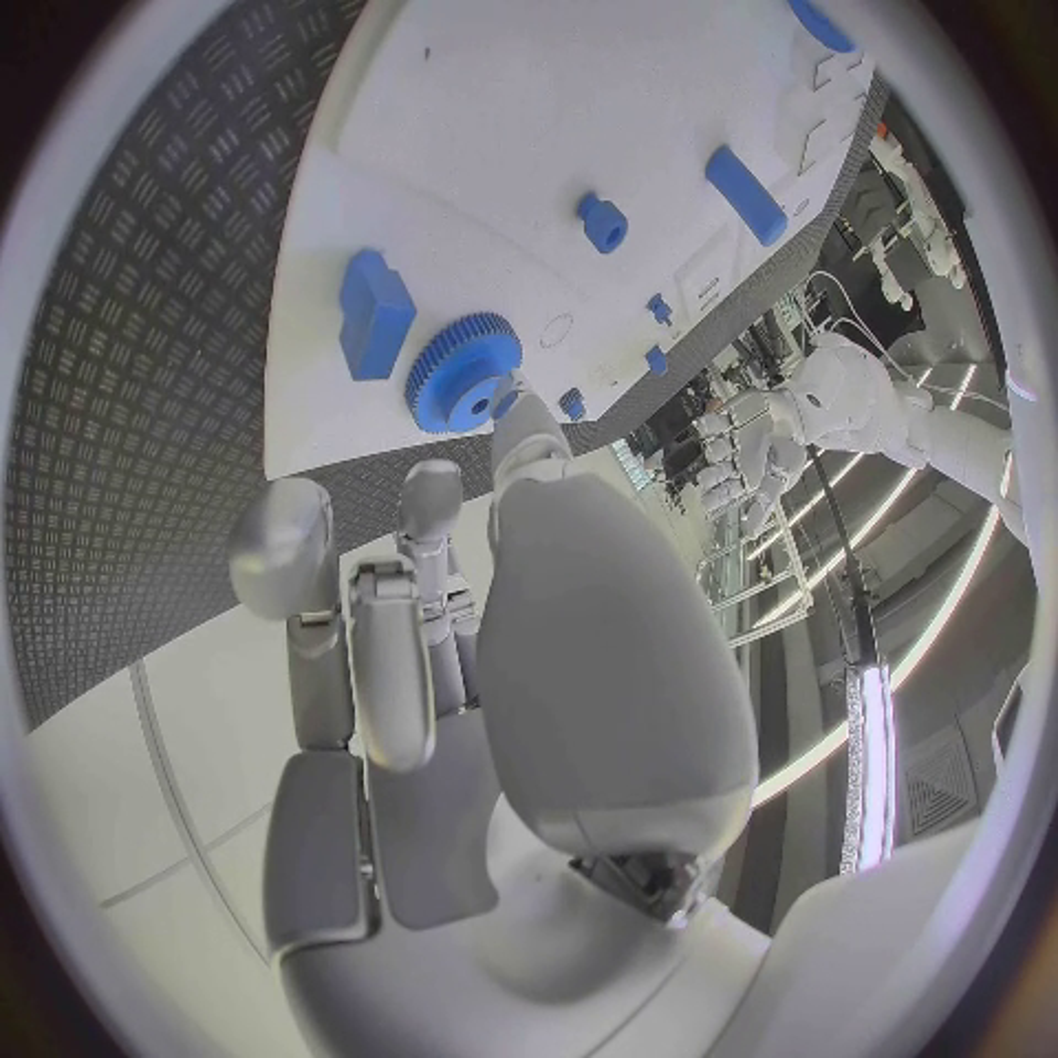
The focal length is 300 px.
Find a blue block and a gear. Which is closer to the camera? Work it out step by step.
Blue block: at (378, 316), depth: about 5.9 cm
Gear: at (466, 369), depth: about 11.9 cm
Compare the depths: 5.9 < 11.9
Answer: blue block
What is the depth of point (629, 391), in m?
0.378
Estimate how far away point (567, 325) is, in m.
0.159
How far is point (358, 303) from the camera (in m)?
0.063
